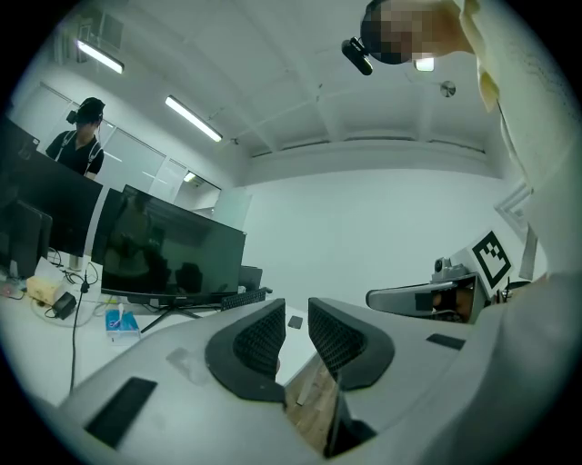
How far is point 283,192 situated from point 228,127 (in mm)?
2142

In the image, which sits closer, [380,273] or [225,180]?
[380,273]

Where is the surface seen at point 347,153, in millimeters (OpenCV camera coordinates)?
(944, -1380, 2104)

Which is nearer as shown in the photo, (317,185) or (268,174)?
(317,185)

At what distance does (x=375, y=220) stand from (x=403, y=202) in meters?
0.437

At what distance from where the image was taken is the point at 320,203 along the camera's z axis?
1.934 meters

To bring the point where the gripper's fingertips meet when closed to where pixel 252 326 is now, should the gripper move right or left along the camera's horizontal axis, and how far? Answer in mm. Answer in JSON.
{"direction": "left", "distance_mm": 31}

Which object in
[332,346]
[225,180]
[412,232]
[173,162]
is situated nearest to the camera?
[332,346]

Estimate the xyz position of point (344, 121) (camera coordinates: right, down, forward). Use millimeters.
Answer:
(918, -2018, 2005)

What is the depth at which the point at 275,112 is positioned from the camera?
2087mm

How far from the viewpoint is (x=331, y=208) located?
6.001 feet

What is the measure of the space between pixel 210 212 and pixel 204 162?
115.8 centimetres

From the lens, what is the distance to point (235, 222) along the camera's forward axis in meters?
2.584

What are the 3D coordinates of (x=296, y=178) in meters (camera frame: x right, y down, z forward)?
(0.042, -0.957, 2.349)

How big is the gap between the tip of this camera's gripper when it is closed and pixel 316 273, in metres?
1.625

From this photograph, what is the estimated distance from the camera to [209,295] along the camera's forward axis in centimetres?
55.1

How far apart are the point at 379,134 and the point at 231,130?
3123mm

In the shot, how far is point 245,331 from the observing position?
0.197 ft

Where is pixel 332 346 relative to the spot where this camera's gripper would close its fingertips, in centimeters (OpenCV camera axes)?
(1.5, 1.5, -4.4)

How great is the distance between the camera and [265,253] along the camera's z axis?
2114 mm

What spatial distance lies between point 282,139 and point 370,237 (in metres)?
2.866

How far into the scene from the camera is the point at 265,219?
2355mm

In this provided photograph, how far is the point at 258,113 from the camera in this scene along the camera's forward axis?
2180mm

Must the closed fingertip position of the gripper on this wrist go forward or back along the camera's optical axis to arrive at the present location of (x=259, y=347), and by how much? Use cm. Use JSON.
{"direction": "back", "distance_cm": 4.2}

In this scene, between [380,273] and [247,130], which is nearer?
[380,273]

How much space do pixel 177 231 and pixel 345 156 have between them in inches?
98.46

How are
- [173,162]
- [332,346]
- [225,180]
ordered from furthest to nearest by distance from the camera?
[225,180], [173,162], [332,346]
